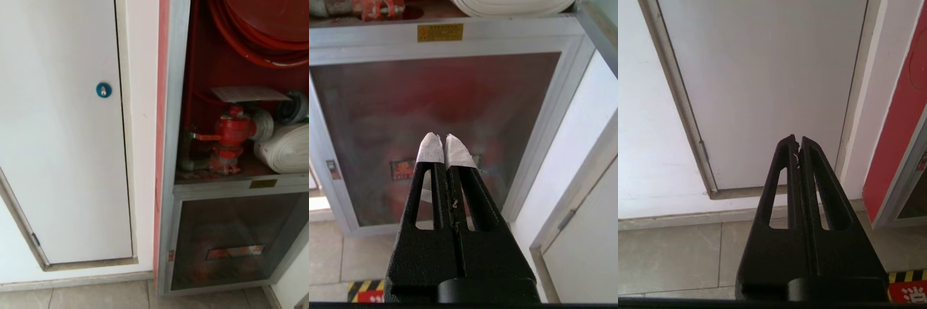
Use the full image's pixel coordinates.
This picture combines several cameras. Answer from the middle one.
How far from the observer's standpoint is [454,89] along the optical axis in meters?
0.661

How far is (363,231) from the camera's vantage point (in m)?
1.046

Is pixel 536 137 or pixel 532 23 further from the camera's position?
pixel 536 137

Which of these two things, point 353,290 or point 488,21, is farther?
point 353,290

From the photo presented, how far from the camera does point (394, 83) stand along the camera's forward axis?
24.13 inches

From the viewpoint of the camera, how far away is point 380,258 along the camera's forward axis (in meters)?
1.167

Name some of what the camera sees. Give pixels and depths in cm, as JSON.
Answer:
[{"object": "brass plate", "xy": [440, 31], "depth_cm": 55.0}]

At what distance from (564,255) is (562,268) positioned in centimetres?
4.8

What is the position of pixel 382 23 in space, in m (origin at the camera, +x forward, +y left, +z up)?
(0.521, 0.157, 0.256)

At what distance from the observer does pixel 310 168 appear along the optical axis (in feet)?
3.470

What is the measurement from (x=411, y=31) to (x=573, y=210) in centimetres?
64.5

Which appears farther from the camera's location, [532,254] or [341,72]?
[532,254]

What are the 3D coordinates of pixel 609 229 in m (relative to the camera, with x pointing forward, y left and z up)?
(0.711, -0.340, -0.177)

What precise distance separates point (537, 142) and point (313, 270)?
1.038 m

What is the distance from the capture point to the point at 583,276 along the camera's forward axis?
2.712 ft

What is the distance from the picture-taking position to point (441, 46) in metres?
0.572

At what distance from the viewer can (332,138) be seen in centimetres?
68.6

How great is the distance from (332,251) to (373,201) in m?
0.464
